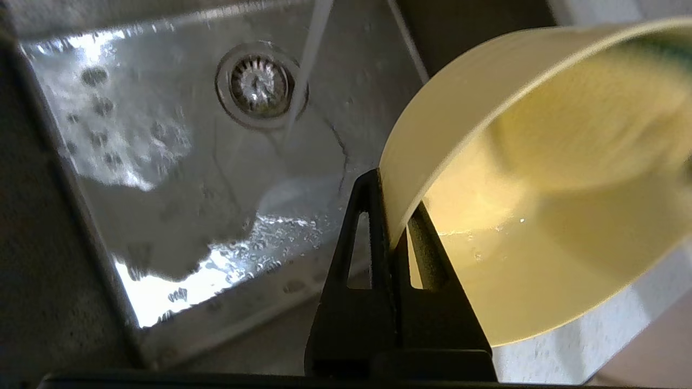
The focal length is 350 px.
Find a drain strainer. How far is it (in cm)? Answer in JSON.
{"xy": [255, 82], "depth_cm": 46.2}
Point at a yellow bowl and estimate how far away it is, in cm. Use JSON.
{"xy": [573, 250], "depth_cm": 15.4}
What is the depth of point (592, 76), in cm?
12.2
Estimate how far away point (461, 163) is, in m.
0.156
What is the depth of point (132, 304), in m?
0.380
